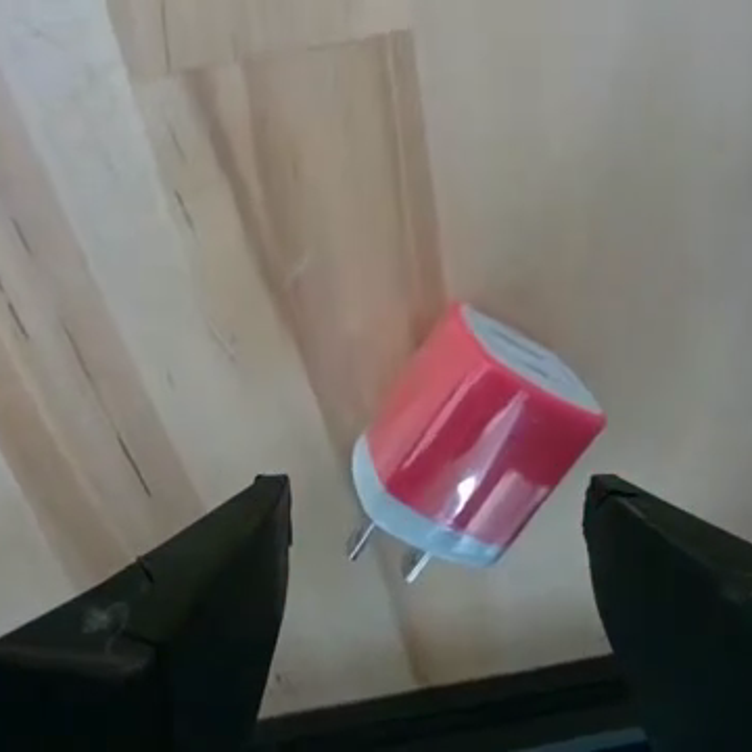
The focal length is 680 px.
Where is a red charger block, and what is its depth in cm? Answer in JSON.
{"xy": [479, 441], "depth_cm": 10.8}
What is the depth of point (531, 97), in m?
0.110
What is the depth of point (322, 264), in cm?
12.1
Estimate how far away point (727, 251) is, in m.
0.127
